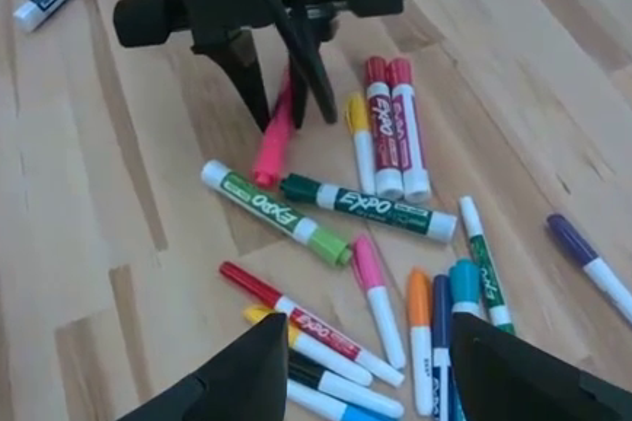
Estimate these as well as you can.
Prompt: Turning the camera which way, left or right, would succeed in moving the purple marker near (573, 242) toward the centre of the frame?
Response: Right

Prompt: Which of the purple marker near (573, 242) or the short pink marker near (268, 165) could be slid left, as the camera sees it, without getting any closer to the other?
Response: The short pink marker

